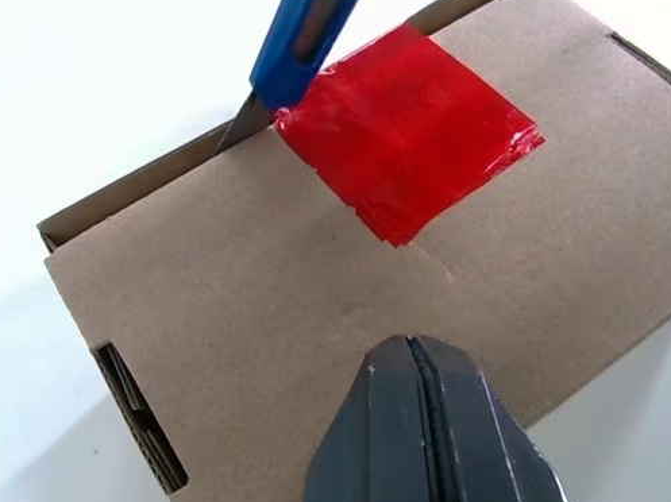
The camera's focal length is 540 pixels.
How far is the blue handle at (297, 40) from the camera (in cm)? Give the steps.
True size ≈ 1.4 cm
Endpoints: (270, 26), (326, 56)
Size in the image = √((326 - 270)² + (56 - 26)²) = 64 px
Distance from the camera = focal length × true size / size in the image = 540 × 1.4 / 64 = 11.8 cm
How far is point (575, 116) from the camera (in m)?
0.134
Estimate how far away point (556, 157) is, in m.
0.128
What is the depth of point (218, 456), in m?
0.100
